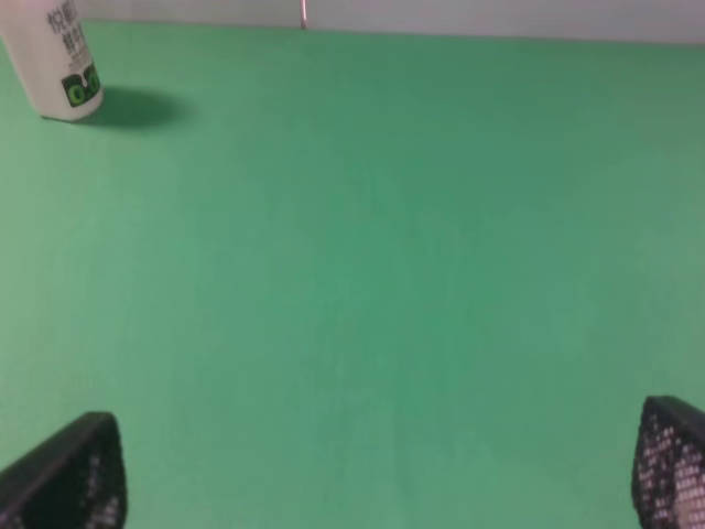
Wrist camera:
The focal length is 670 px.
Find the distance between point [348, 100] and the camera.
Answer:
Roughly 0.582 metres.
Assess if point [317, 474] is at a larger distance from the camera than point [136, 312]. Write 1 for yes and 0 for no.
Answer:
0
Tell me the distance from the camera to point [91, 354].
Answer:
Roughly 0.411 metres.
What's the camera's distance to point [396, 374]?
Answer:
Roughly 0.407 metres.
